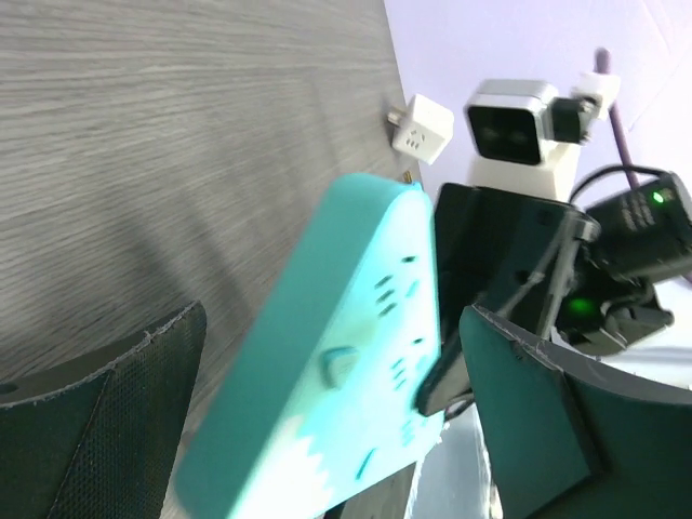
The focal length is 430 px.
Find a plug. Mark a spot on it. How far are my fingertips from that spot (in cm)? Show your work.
Where the fingertips would meet: pixel (337, 314), depth ~ 14.9 cm
Plug: pixel (424, 132), depth ~ 51.4 cm
Ahead = object depth - fingertip depth = 51.4 - 14.9 = 36.5 cm
Right of the fingertips ~ 9.7 cm
Down from the fingertips ~ -17.5 cm
Distance = sqrt(ahead**2 + right**2 + down**2) = sqrt(36.5**2 + 9.7**2 + (-17.5)**2) = 41.6 cm
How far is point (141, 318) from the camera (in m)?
0.17
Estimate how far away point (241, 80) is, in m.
0.26
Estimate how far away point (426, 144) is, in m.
0.53
